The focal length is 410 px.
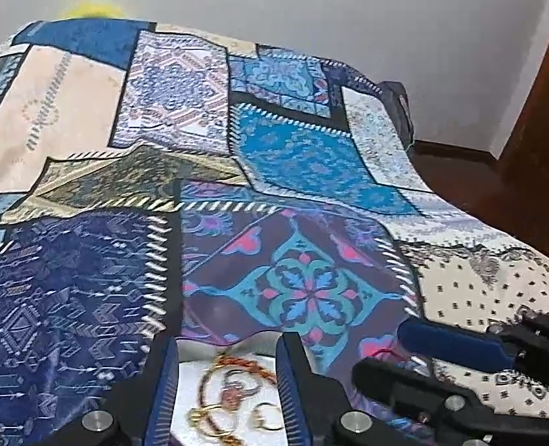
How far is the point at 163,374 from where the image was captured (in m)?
0.10

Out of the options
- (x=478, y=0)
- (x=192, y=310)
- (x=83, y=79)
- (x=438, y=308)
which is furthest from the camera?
(x=478, y=0)

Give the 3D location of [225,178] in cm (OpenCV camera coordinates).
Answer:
(-4.9, -4.5, 40.3)

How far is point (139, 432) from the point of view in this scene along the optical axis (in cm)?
7.4

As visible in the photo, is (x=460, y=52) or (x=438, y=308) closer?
(x=438, y=308)

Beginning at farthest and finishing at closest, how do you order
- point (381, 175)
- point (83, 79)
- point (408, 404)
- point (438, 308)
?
point (381, 175)
point (83, 79)
point (438, 308)
point (408, 404)

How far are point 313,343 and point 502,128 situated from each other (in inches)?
90.15

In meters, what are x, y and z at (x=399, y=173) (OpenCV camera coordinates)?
(0.220, -0.087, 0.682)

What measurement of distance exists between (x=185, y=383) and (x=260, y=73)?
2.056ft

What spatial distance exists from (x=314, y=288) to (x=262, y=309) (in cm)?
4.5

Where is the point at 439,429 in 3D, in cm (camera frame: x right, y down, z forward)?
(5.8, 6.8, 11.6)

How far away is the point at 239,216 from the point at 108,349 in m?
0.16

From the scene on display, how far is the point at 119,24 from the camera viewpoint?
2.149 ft

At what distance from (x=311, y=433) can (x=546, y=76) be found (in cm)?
231.6

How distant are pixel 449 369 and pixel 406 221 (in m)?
0.22

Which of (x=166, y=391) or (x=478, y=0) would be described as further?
(x=478, y=0)

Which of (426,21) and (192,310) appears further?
(426,21)

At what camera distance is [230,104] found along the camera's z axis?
634 mm

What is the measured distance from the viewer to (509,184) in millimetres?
1996

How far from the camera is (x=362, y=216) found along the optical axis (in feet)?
1.33

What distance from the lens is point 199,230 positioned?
0.31 m

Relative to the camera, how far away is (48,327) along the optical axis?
0.706ft

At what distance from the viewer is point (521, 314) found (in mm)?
340
